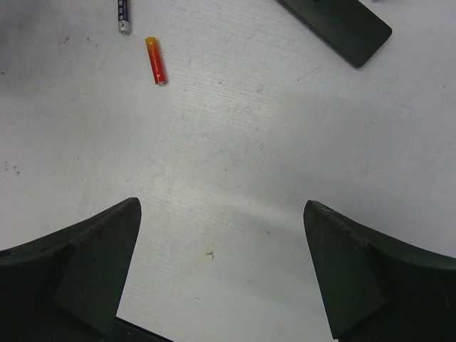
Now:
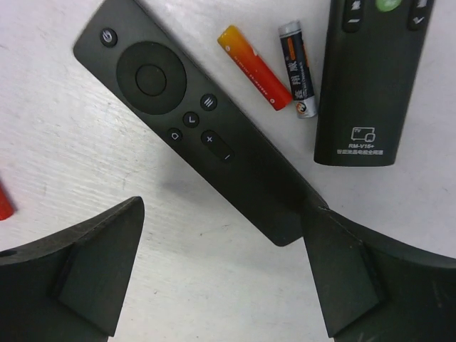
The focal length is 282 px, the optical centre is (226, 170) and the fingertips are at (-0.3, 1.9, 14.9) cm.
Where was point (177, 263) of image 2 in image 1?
[280, 111]
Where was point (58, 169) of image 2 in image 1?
[202, 43]
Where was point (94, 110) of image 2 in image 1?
out of view
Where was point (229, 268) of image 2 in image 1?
[321, 110]
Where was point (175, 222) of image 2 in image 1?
[279, 72]
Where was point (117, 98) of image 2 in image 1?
out of view
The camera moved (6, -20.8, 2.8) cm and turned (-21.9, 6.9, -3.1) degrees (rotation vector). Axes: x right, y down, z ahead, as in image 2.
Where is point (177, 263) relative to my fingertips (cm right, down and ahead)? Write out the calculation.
In image 1: (280, 111)
Lens distortion: small
With the camera's turn undone = (280, 111) rotated by (21.9, -6.9, 3.1) degrees = (258, -13)
Parallax in y = -13 - 263 = -276 px
Pixels from centre = -13 - 170 = -183 px
Depth = (focal length × move down - pixels from centre × move ahead) / parallax = (282 × (-20.8) - (-183) × 2.8) / (-276) = (-5865.6 - (-512.4)) / (-276) = -5353.2 / (-276) = 19.4 cm
Right of the camera = (x - centre x) × depth / focal length = (177 - 226) × 19.4 / 282 = -3.4 cm
Down from the camera = (y - centre y) × depth / focal length = (263 - 170) × 19.4 / 282 = 6.4 cm
Offset = (right, down, depth) - fingertips = (-3.4, 6.4, 19.4) - (-0.3, 1.9, 14.9) = (-3.1, 4.5, 4.5) cm
Between the fingers? no
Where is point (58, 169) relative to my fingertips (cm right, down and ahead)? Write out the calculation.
In image 1: (202, 43)
Lens distortion: small
With the camera's turn undone = (202, 43) rotated by (21.9, -6.9, 3.1) degrees = (166, -131)
Parallax in y = -131 - 169 = -300 px
Pixels from centre = -131 - 170 = -301 px
Depth = (focal length × move down - pixels from centre × move ahead) / parallax = (282 × (-20.8) - (-301) × 2.8) / (-300) = (-5865.6 - (-842.8)) / (-300) = -5022.8 / (-300) = 16.7 cm
Right of the camera = (x - centre x) × depth / focal length = (58 - 226) × 16.7 / 282 = -9.9 cm
Down from the camera = (y - centre y) × depth / focal length = (169 - 170) × 16.7 / 282 = -0.1 cm
Offset = (right, down, depth) - fingertips = (-9.9, -0.1, 16.7) - (-0.3, 1.9, 14.9) = (-9.6, -2.0, 1.8) cm
Between the fingers? no
